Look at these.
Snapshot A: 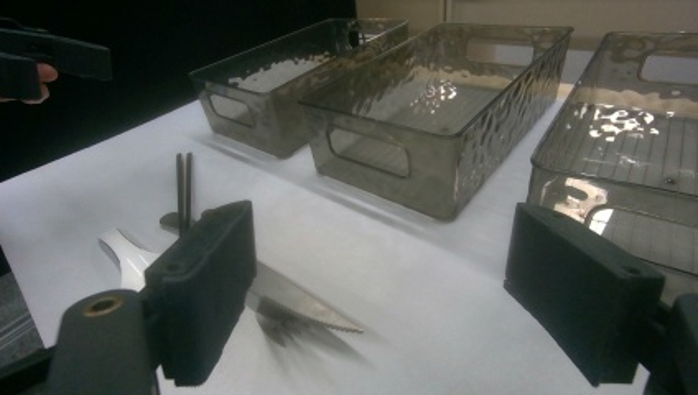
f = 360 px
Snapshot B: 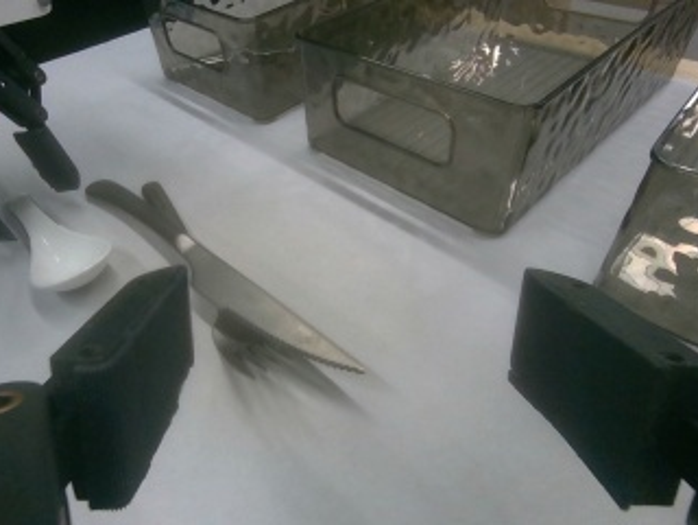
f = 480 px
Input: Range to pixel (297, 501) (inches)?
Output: ~6.7 inches
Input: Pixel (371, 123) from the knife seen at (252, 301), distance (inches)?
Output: ~4.9 inches
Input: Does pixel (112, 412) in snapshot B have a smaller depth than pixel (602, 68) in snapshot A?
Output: yes
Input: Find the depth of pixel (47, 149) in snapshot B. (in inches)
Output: ~10.6 inches
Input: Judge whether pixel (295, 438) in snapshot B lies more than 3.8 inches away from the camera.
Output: yes
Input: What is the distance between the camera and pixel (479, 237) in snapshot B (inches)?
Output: ~10.5 inches
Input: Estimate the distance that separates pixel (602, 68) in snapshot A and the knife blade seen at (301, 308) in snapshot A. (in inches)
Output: ~15.0 inches
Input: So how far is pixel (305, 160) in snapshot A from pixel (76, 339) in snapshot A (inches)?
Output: ~13.1 inches
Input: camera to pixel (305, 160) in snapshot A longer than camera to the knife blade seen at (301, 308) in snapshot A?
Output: yes
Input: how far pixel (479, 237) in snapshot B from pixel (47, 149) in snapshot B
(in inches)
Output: ~10.1 inches
